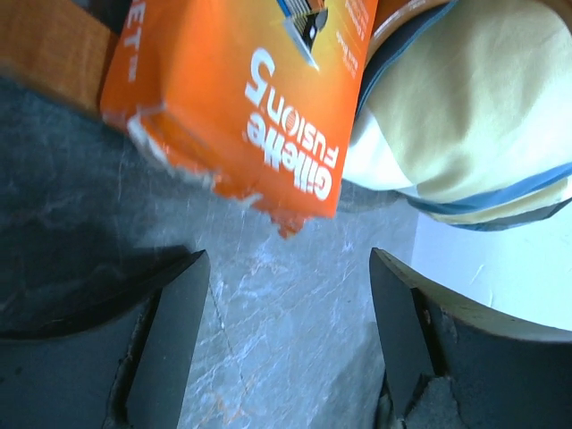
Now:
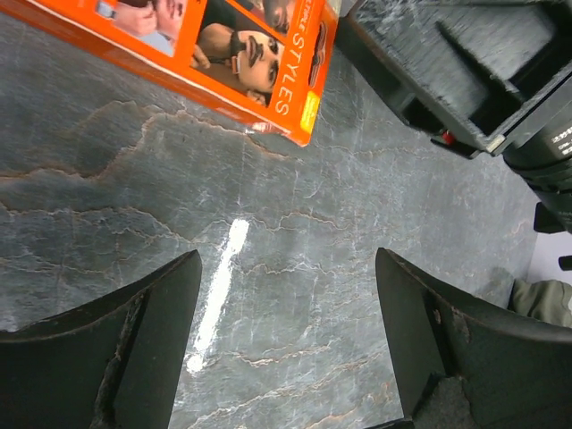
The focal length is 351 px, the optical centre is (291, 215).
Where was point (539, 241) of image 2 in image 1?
hidden
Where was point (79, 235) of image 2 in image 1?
out of view
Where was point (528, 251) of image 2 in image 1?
hidden
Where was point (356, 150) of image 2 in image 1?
out of view
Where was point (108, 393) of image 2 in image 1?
on the gripper
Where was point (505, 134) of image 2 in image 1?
out of view
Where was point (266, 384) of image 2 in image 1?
out of view
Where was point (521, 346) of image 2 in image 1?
on the gripper
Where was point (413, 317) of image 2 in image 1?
on the gripper
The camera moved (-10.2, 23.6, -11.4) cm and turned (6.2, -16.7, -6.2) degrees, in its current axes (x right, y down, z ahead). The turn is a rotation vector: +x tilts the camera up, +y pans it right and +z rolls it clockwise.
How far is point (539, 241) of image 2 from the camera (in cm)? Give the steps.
Same point in image 1: hidden, so can't triangulate
Depth by eye ≈ 75.4 cm
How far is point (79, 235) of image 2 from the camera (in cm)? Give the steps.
Same point in image 1: out of view, so can't triangulate
Depth by eye ≈ 13.3 cm
